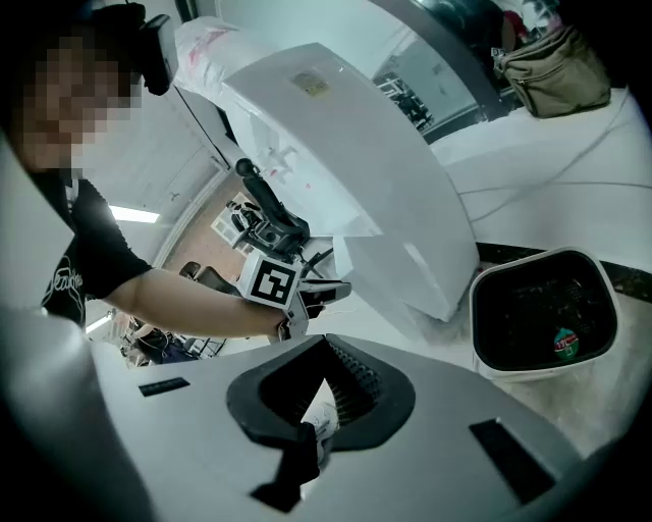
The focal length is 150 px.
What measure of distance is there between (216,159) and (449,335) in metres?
4.242

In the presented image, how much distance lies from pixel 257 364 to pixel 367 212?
0.265 m

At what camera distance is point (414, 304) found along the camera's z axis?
49.3cm

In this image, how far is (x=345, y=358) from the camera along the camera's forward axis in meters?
0.079

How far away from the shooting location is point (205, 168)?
8.212ft

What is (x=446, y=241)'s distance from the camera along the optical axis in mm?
347

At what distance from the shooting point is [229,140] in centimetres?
210.9

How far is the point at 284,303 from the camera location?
0.213 meters

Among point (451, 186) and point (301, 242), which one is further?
point (301, 242)

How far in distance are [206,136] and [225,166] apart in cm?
112.5

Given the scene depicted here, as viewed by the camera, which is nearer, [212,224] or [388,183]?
[388,183]

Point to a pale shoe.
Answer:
[322,416]

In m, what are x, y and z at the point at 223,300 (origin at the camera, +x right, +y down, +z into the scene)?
(-0.163, 0.067, 0.209)

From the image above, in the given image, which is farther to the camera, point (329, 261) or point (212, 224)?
point (212, 224)

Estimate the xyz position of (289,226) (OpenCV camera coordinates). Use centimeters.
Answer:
(-31.2, -24.4, 121.4)

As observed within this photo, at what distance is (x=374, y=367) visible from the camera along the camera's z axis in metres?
0.063

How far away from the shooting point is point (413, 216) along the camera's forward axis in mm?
299

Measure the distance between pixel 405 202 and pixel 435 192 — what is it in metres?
0.114
